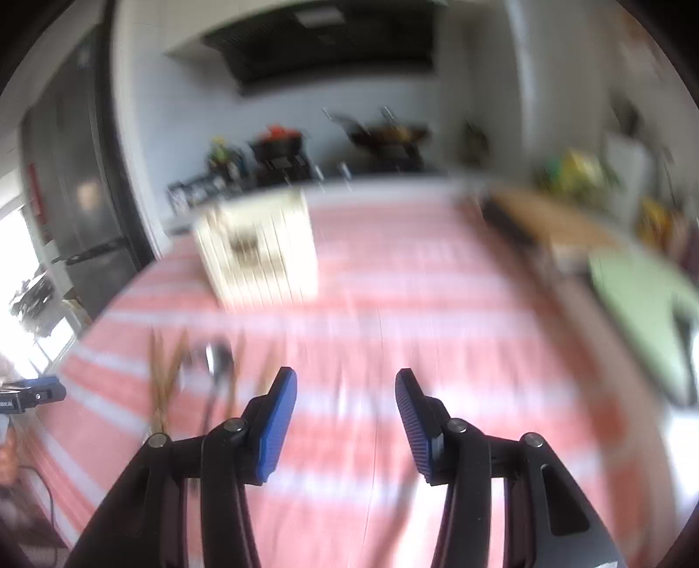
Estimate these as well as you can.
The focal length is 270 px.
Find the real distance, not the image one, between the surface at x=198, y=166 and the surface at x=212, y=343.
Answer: Roughly 105.0 cm in a straight line.
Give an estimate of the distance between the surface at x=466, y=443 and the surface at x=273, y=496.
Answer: About 17.8 cm.
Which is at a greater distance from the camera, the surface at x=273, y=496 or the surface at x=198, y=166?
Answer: That would be the surface at x=198, y=166.
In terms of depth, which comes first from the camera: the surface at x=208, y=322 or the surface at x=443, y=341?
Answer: Going with the surface at x=443, y=341.
